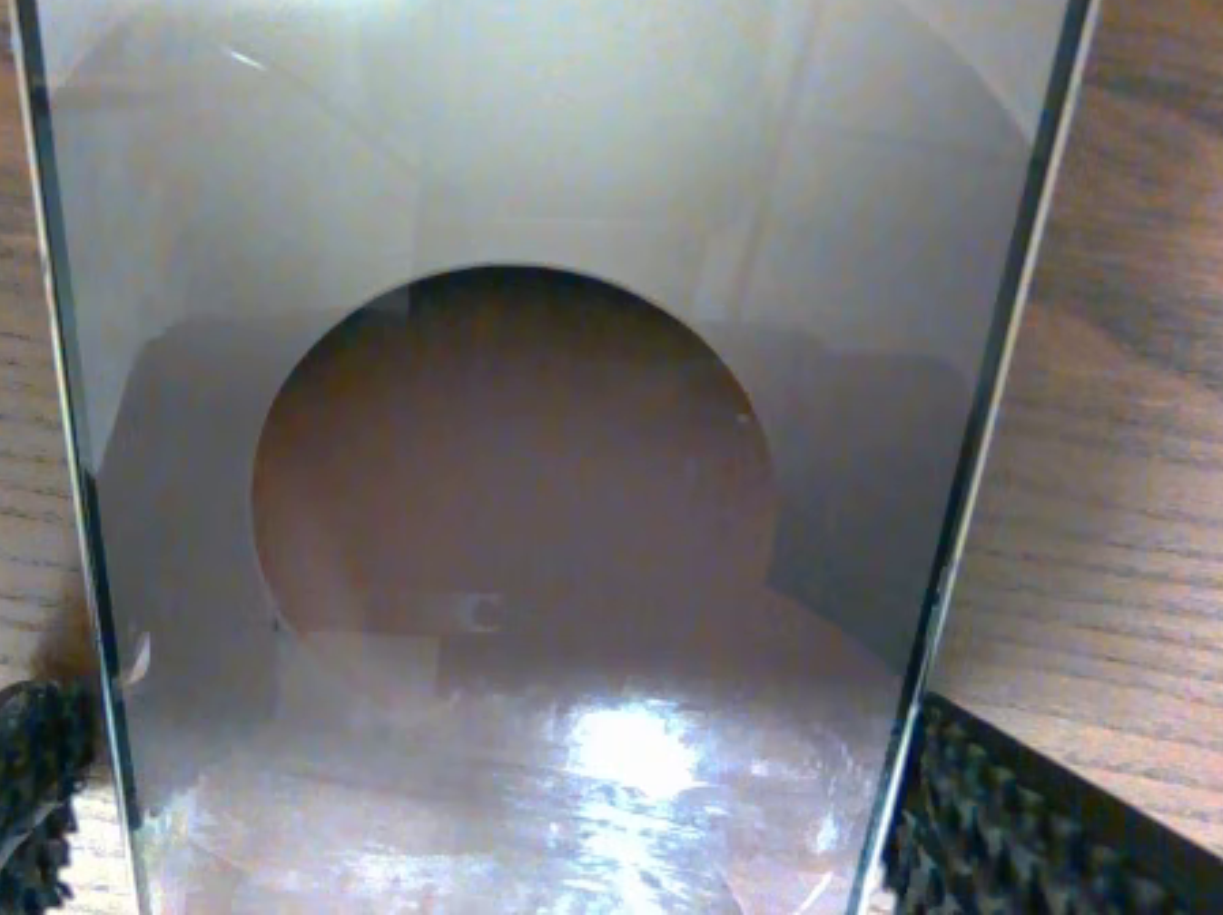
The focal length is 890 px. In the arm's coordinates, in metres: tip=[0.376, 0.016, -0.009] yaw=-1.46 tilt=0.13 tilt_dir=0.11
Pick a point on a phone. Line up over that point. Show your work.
Phone: pixel (543, 216)
Where the gripper would land: (491, 739)
Gap right in the image: about 0.003 m
Gap up in the image: about 0.056 m
Image right, in the arm's axes = (cos(yaw), sin(yaw)) = (cos(-1.46), sin(-1.46)) = (0.111, -0.994)
Image up, in the arm's axes = (-sin(yaw), cos(yaw)) = (0.994, 0.111)
Move = gap right * image right + gap up * image up = 0.003 * (0.111, -0.994) + 0.056 * (0.994, 0.111) = (0.056, 0.003) m
New position = tip + move = (0.376, 0.016) + (0.056, 0.003) = (0.432, 0.019) m
Length of the move = sqrt(0.056^2 + 0.003^2) = 0.056 m
Already lined up (within 0.02 m)? 0.056 >= 0.02, so no
